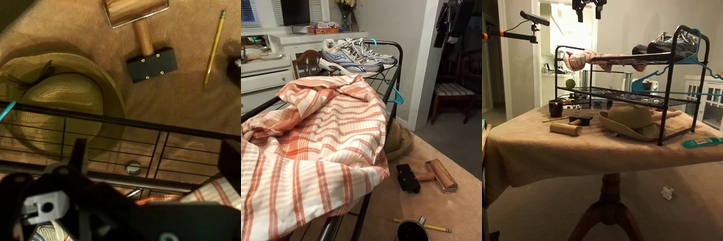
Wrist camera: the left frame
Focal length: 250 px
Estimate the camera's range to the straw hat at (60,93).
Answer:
464 millimeters
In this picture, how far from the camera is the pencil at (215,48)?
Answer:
538 millimeters
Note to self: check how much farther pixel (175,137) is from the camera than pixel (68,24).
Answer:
141 millimeters
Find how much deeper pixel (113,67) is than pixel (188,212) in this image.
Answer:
458 millimeters
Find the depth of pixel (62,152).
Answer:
505 millimeters
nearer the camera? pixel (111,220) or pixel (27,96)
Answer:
Pixel (111,220)
